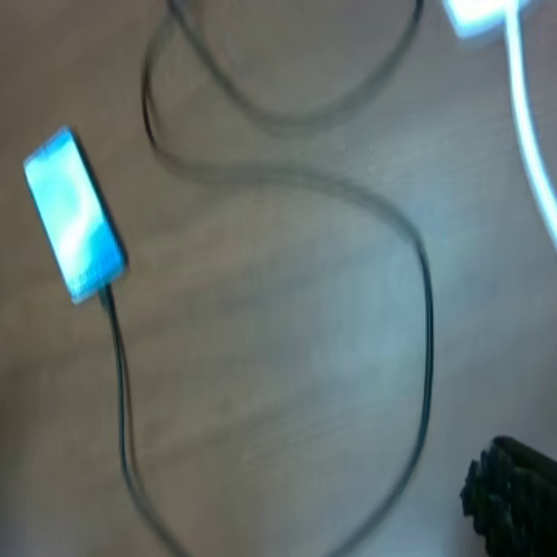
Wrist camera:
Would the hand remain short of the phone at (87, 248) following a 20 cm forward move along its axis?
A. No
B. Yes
B
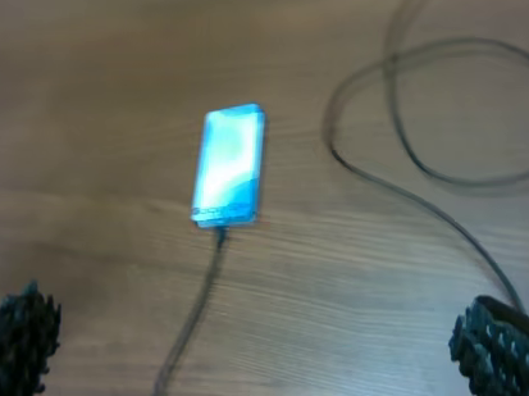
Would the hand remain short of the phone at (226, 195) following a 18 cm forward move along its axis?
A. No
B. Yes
B
